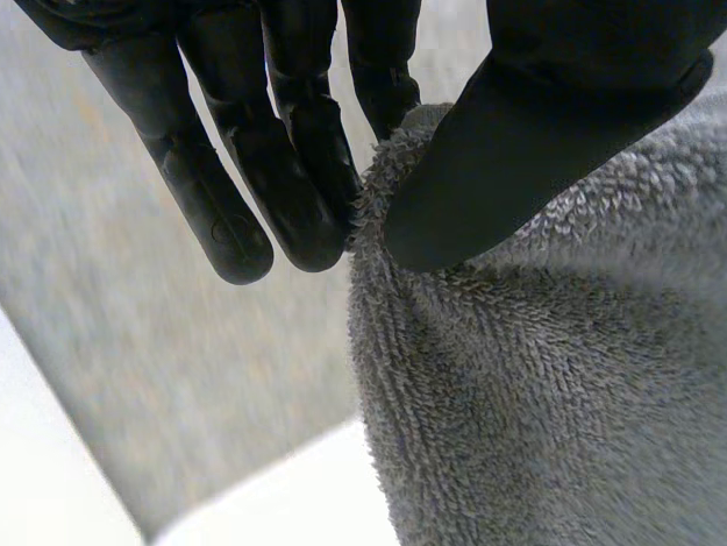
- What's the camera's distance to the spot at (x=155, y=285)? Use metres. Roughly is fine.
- 0.67m
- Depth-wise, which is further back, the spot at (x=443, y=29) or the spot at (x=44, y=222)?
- The spot at (x=443, y=29)
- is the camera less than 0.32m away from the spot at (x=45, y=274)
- No
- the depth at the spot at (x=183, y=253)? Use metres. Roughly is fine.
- 0.68m
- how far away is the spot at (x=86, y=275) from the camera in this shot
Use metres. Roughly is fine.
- 0.65m
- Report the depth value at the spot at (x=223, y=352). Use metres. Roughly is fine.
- 0.70m
